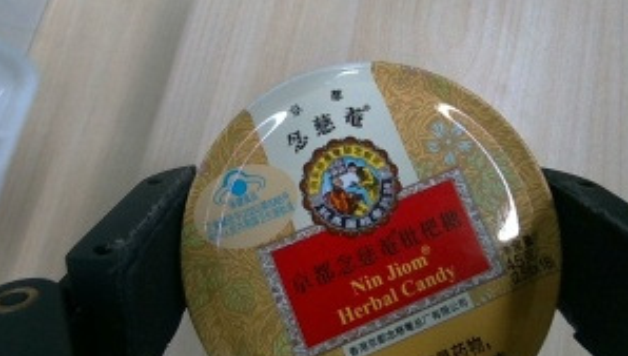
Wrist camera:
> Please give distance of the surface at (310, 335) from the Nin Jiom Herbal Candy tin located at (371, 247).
That's roughly 2 cm.
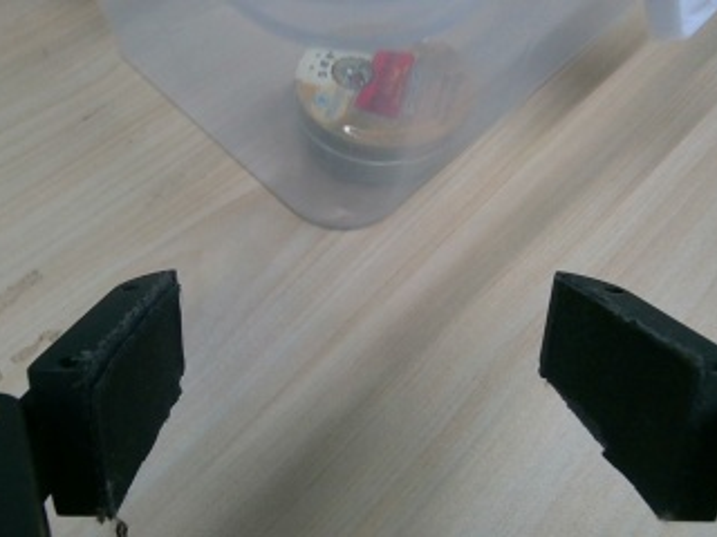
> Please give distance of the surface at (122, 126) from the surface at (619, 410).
That's roughly 21 cm.
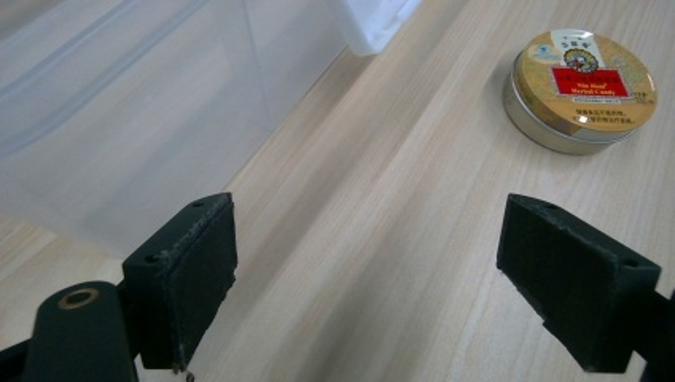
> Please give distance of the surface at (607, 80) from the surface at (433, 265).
That's roughly 14 cm.
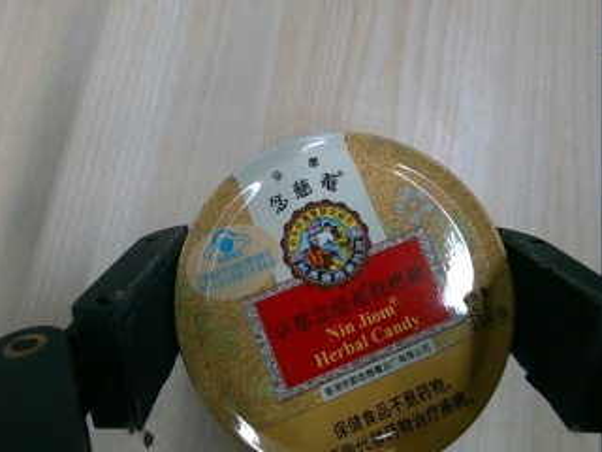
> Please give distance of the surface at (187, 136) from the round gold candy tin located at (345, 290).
That's roughly 7 cm.
